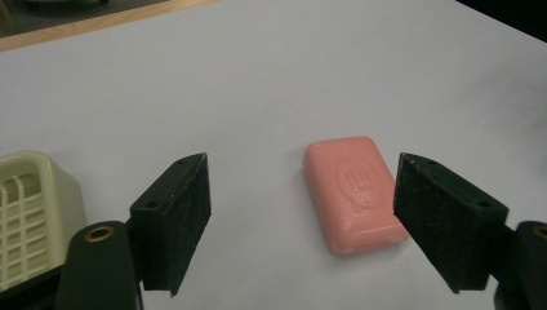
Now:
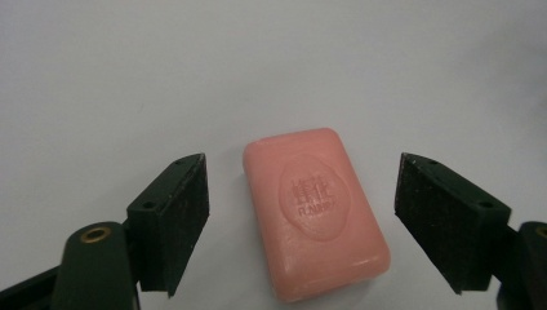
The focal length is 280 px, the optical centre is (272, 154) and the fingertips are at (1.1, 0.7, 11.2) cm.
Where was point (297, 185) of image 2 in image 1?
[348, 173]
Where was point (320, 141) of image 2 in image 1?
[361, 144]
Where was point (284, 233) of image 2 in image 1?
[341, 202]
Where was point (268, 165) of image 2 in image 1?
[326, 159]
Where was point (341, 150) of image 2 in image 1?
[376, 151]
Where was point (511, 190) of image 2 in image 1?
[511, 192]
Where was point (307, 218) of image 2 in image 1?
[357, 194]
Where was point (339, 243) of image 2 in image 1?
[380, 211]
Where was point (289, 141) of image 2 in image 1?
[339, 143]
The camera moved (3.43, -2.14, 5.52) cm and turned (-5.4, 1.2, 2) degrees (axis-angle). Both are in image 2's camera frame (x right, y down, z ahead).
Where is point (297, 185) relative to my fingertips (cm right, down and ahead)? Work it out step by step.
Match in image 1: (348, 173)
Lens distortion: small
Without the rotation = (348, 173) rotated by (5.4, -1.2, -2) degrees = (342, 144)
Parallax in x = 342 - 297 = 45 px
Pixels from centre = 342 - 272 = 70 px
Depth = (focal length * move right - pixels from centre * move ahead) / parallax = (280 * 3.43 - 70 * 5.52) / 45 = (960.4 - 386.4) / 45 = 574 / 45 = 12.8 cm
Right of the camera = (x - centre x) * depth / focal length = (297 - 272) * 12.8 / 280 = 1.1 cm
Down from the camera = (y - centre y) * depth / focal length = (185 - 154) * 12.8 / 280 = 1.4 cm
Offset = (right, down, depth) - fingertips = (1.1, 1.4, 12.8) - (1.1, 0.7, 11.2) = (0.0, 0.7, 1.6) cm
Between the fingers? maybe
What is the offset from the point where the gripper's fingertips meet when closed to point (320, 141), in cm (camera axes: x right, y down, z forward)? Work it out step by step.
Match in image 1: (361, 144)
Lens distortion: small
Without the rotation = (361, 144) rotated by (5.4, -1.2, -2) degrees = (354, 115)
Parallax in x = 354 - 320 = 34 px
Pixels from centre = 354 - 272 = 82 px
Depth = (focal length * move right - pixels from centre * move ahead) / parallax = (280 * 3.43 - 82 * 5.52) / 34 = (960.4 - 452.64) / 34 = 507.76 / 34 = 14.9 cm
Right of the camera = (x - centre x) * depth / focal length = (320 - 272) * 14.9 / 280 = 2.6 cm
Down from the camera = (y - centre y) * depth / focal length = (141 - 154) * 14.9 / 280 = -0.7 cm
Offset = (right, down, depth) - fingertips = (2.6, -0.7, 14.9) - (1.1, 0.7, 11.2) = (1.5, -1.4, 3.7) cm
Between the fingers? no
